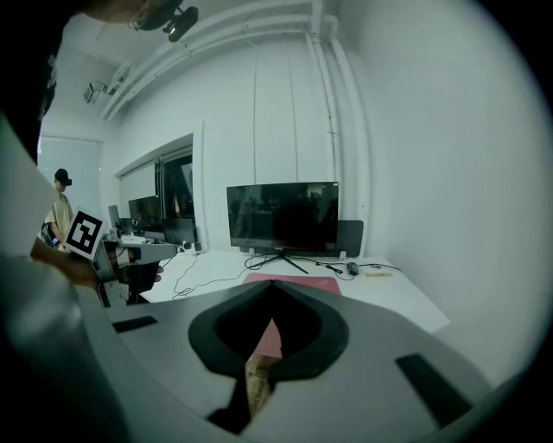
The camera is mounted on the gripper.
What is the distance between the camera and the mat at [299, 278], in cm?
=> The depth is 61.3 cm.
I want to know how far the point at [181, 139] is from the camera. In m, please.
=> Roughly 1.008 m.
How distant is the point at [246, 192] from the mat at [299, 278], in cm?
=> That's roughly 53.4 cm.
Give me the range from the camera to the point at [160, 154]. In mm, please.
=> The depth is 1186 mm.
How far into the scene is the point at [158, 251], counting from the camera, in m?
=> 0.181 m, roughly.
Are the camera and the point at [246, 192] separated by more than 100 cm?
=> no
